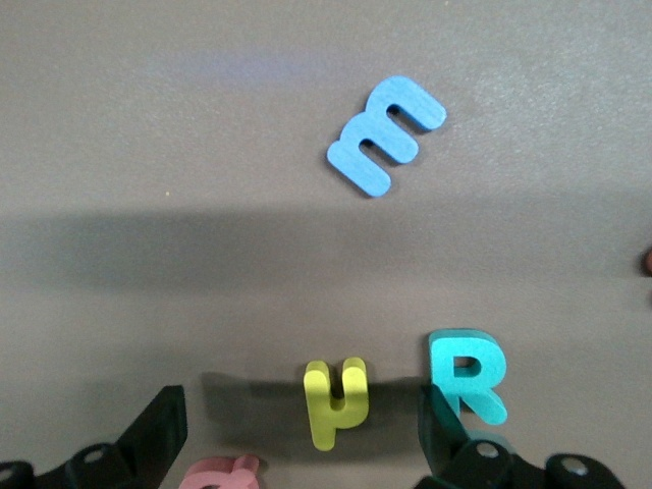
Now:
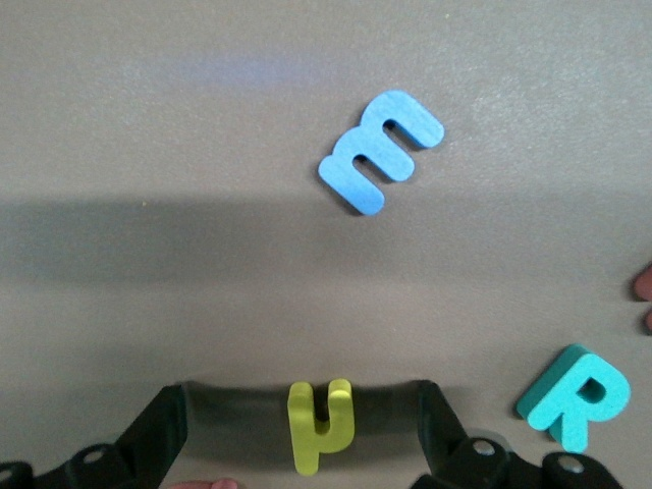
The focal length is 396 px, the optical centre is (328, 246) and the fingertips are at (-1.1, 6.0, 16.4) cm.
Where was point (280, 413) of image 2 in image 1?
[298, 391]
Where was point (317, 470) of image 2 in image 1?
[333, 446]
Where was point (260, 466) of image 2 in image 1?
[279, 443]
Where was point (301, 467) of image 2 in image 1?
[318, 442]
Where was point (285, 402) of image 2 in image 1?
[302, 380]
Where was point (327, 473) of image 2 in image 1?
[339, 466]
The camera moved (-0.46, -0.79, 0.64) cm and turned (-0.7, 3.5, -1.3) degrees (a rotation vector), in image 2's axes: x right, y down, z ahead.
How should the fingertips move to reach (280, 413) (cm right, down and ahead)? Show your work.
Same point in image 1: (298, 391)
Lens distortion: small
Without the rotation = (298, 391) rotated by (0.7, -3.5, 1.3) degrees = (270, 386)
Shift in y = 386 - 413 = -27 px
Pixels from centre = 386 - 246 = 140 px
Depth = (focal length * move down - pixels from centre * move ahead) / shift = (396 * (-0.79) - 140 * 0.64) / (-27) = (-312.84 - 89.6) / (-27) = -402.44 / (-27) = 14.9 cm
Right of the camera = (x - centre x) * depth / focal length = (280 - 328) * 14.9 / 396 = -1.8 cm
Down from the camera = (y - centre y) * depth / focal length = (413 - 246) * 14.9 / 396 = 6.3 cm
Offset = (right, down, depth) - fingertips = (-1.8, 6.3, 14.9) - (-1.1, 6.0, 16.4) = (-0.7, 0.3, -1.5) cm
Would closing now pinch that exact spot? yes
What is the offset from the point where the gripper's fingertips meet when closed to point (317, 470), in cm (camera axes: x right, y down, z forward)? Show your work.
Same point in image 1: (333, 446)
Lens distortion: small
Without the rotation = (333, 446) rotated by (0.7, -3.5, 1.3) degrees = (304, 440)
Shift in y = 440 - 470 = -30 px
Pixels from centre = 440 - 246 = 194 px
Depth = (focal length * move down - pixels from centre * move ahead) / shift = (396 * (-0.79) - 194 * 0.64) / (-30) = (-312.84 - 124.16) / (-30) = -437 / (-30) = 14.6 cm
Right of the camera = (x - centre x) * depth / focal length = (317 - 328) * 14.6 / 396 = -0.4 cm
Down from the camera = (y - centre y) * depth / focal length = (470 - 246) * 14.6 / 396 = 8.3 cm
Offset = (right, down, depth) - fingertips = (-0.4, 8.3, 14.6) - (-1.1, 6.0, 16.4) = (0.7, 2.3, -1.8) cm
Would closing now pinch that exact spot? no
